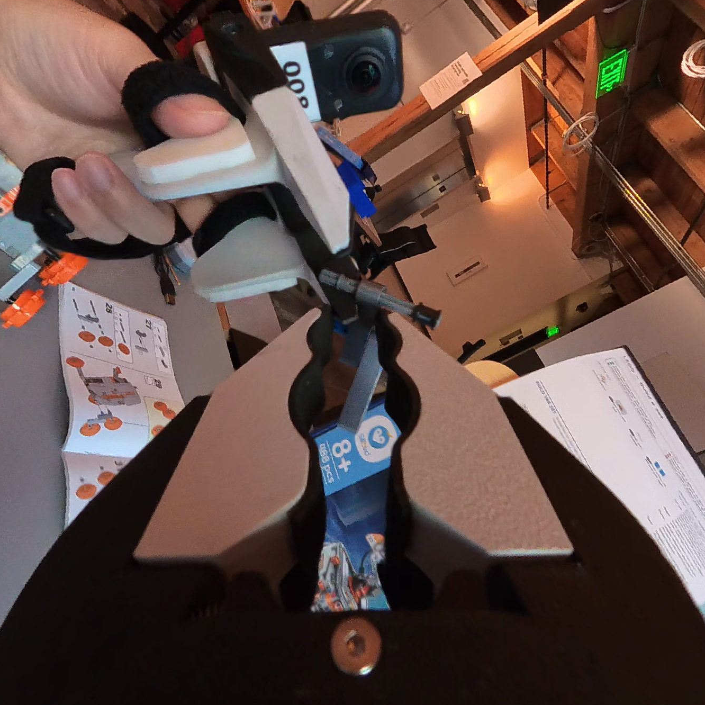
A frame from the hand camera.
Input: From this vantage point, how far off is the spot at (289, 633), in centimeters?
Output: Close to 5.2 cm.
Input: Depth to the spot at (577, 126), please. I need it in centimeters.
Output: Around 412.5 cm.
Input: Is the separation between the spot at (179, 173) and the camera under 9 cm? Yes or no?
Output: No
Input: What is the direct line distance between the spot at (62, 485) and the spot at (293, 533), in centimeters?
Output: Just about 35.2 cm.
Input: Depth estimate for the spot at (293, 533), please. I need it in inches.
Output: Roughly 2.8 in from the viewpoint.
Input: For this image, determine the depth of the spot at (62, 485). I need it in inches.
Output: Depth: 13.3 in.
